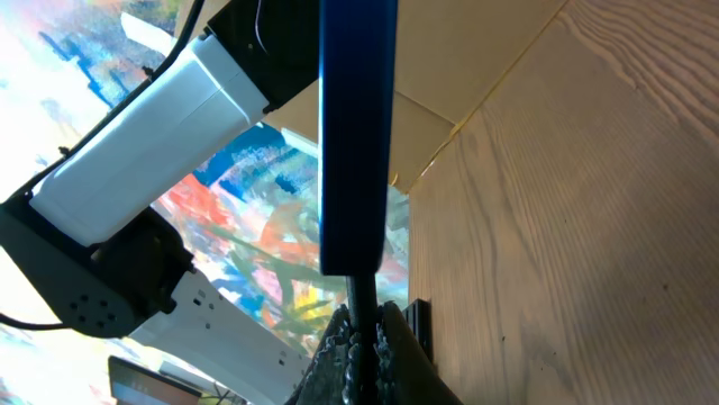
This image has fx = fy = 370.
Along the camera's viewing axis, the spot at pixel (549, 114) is 50.4 cm out.
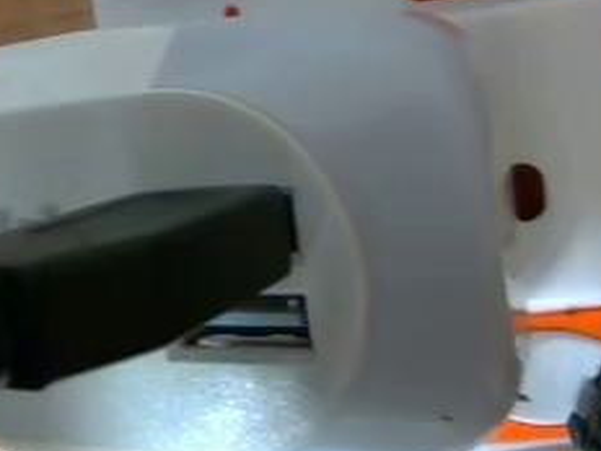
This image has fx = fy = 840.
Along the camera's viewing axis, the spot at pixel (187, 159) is 7.5 cm out.
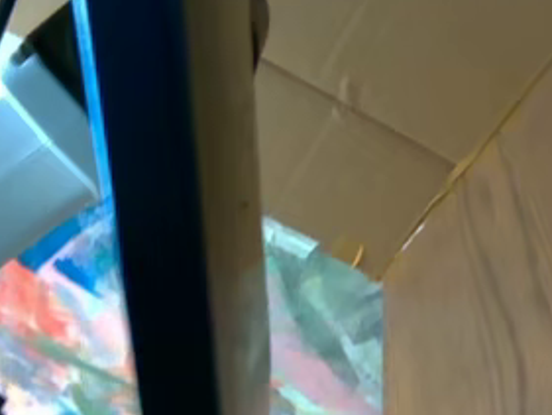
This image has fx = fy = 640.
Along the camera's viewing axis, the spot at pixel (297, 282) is 95.7 cm out.
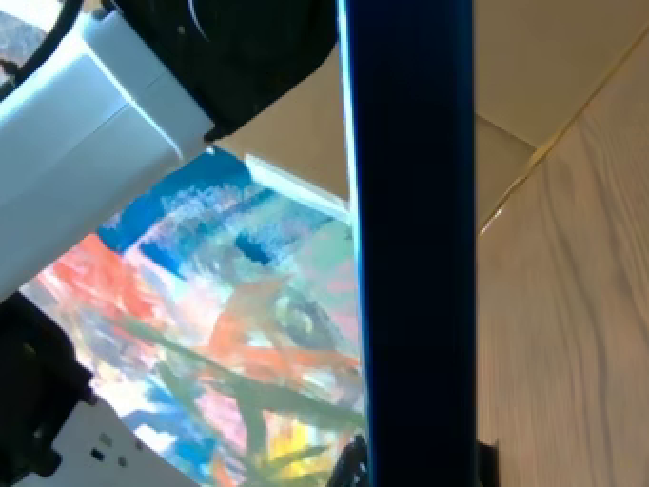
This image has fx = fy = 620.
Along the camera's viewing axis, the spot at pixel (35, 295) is 112.3 cm out.
